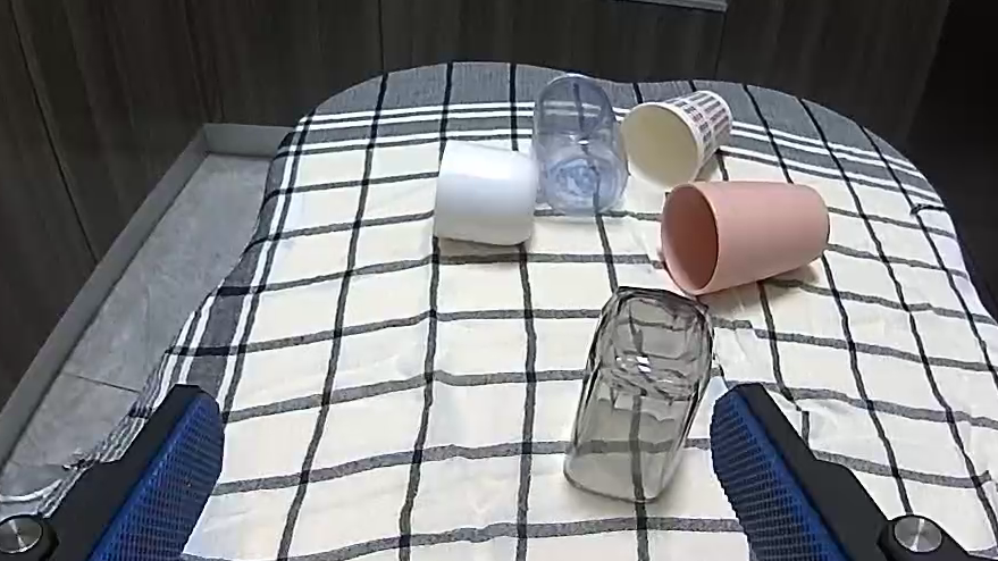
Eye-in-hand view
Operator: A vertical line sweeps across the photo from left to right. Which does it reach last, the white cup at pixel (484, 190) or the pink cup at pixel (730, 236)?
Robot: the pink cup
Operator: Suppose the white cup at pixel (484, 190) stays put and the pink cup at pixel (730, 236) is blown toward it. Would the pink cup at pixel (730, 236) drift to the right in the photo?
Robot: no
